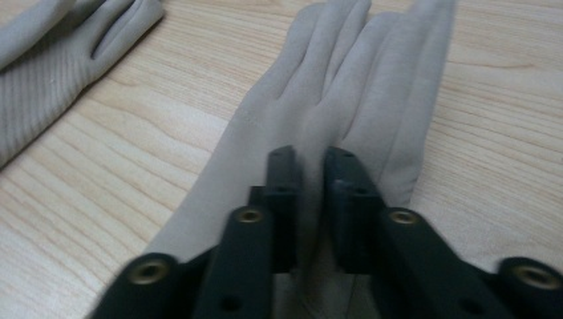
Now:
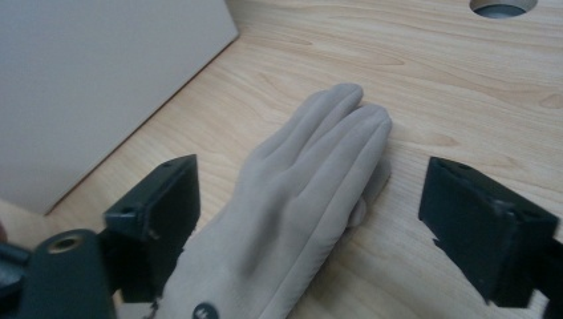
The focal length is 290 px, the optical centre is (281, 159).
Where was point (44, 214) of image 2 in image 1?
out of view
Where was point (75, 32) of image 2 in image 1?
out of view
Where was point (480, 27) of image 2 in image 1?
out of view
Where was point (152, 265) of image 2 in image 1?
on the gripper
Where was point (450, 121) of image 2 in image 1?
out of view
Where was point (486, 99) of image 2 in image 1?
out of view
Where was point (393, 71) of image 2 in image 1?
out of view
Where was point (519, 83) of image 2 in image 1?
out of view
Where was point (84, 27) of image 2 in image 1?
out of view
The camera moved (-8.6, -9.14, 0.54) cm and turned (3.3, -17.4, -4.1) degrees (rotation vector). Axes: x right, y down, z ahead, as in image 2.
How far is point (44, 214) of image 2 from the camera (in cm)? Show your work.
In image 1: out of view, so can't triangulate
Estimated depth ~ 26.4 cm
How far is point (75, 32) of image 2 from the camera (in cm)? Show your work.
In image 1: out of view, so can't triangulate
Estimated depth ~ 22.6 cm
